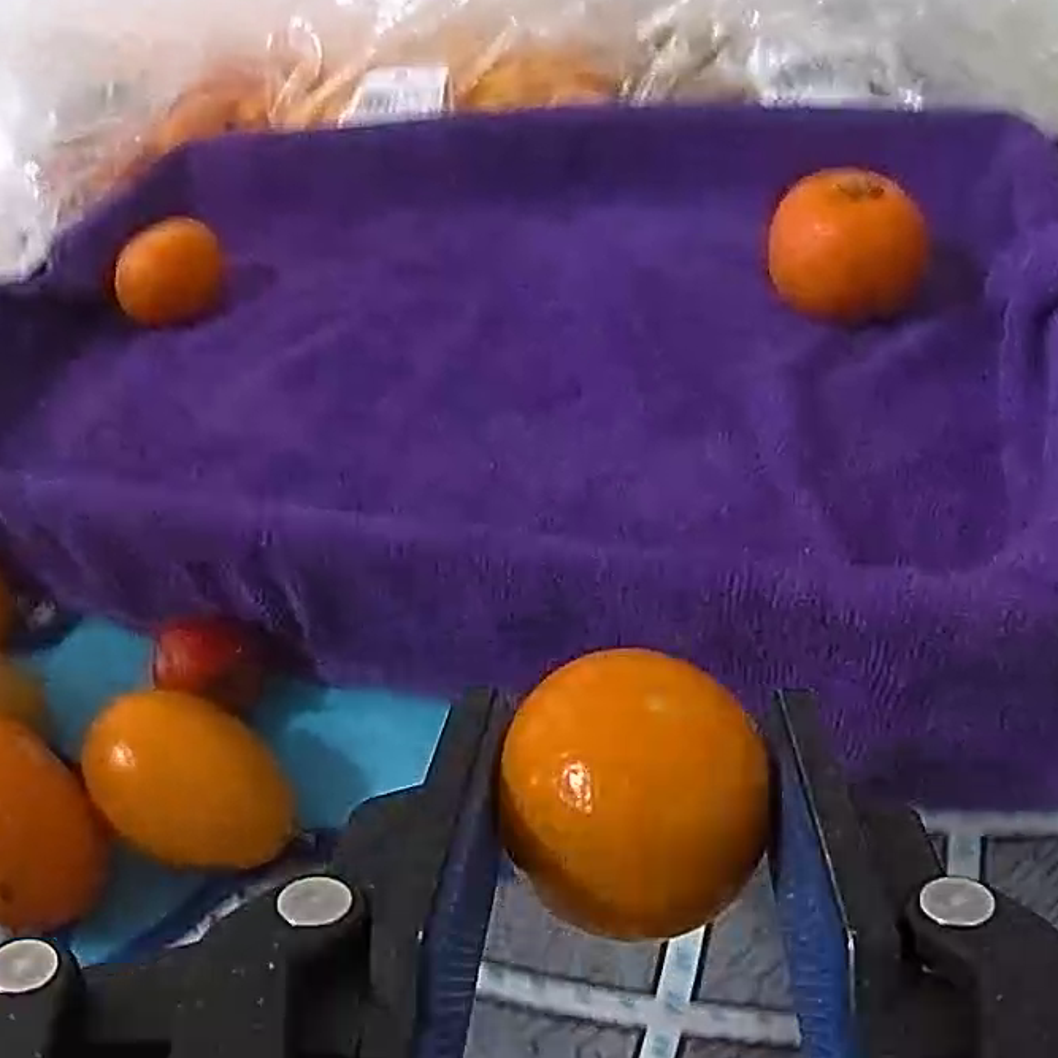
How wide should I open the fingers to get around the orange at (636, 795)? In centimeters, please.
Maybe 2.8 centimeters.
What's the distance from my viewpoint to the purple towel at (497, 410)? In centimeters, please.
That's 24.5 centimeters.
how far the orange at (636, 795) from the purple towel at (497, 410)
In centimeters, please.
About 16.2 centimeters apart.
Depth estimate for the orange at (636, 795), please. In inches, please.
I'd say 3.7 inches.
